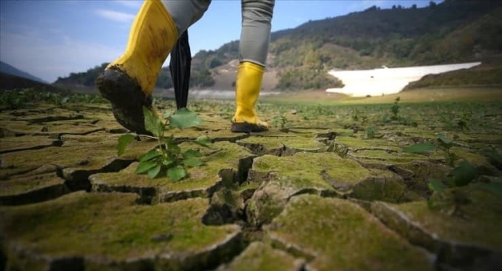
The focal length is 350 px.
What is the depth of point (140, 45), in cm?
103.0
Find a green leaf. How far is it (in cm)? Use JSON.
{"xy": [184, 119], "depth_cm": 79.8}
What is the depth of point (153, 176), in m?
0.773
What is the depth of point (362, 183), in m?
0.807
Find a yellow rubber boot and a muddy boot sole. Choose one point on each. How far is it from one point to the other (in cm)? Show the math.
Yellow rubber boot: pixel (247, 98), depth ≈ 148.7 cm
Muddy boot sole: pixel (125, 99), depth ≈ 99.7 cm
Offset across the image ≈ 34.9 cm
Depth offset = 148.7 - 99.7 = 49.0 cm
Straight-line distance = √(offset across the image² + depth offset²) = √(34.9² + 49.0²) = 60.2 cm
